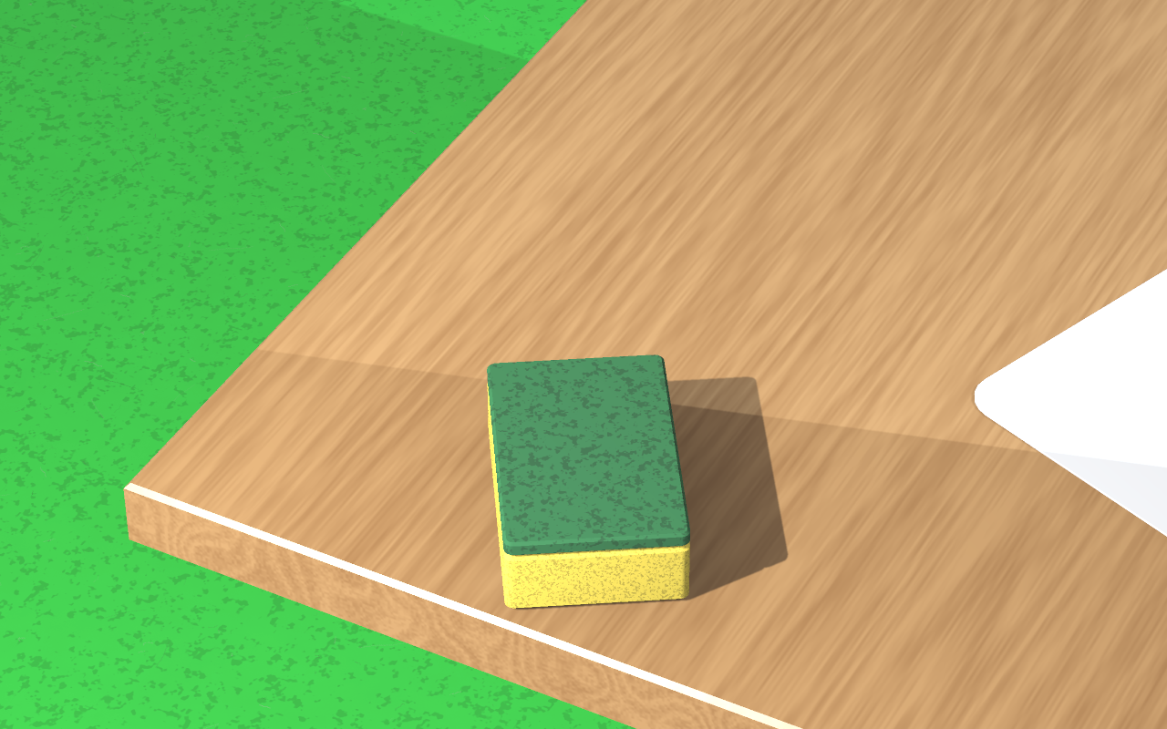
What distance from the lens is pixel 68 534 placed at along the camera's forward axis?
8.370 ft

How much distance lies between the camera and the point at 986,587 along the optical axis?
4.220 ft

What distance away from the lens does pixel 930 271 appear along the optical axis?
1426 millimetres

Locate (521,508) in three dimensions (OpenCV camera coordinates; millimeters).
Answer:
(-22, 50, 1271)

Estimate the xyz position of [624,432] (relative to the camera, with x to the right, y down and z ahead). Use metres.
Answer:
(0.014, 0.024, 1.302)

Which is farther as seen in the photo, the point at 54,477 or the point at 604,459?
the point at 54,477

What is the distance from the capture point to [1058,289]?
1417 millimetres

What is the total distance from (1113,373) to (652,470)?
0.199 metres

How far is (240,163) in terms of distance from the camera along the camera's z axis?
9.476 ft

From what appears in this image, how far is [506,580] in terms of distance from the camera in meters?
1.269

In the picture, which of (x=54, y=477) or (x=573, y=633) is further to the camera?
(x=54, y=477)

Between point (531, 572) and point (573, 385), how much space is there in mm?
87

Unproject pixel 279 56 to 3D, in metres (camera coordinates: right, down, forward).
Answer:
(-0.249, -0.252, 3.002)

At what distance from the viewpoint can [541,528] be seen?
1.263 meters

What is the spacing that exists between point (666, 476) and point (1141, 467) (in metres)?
0.181

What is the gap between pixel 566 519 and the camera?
126.6cm

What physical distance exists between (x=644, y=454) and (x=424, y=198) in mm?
214

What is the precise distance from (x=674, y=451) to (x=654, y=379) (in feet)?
0.133

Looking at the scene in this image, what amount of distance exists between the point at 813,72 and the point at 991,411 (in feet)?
0.748

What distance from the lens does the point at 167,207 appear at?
111.98 inches
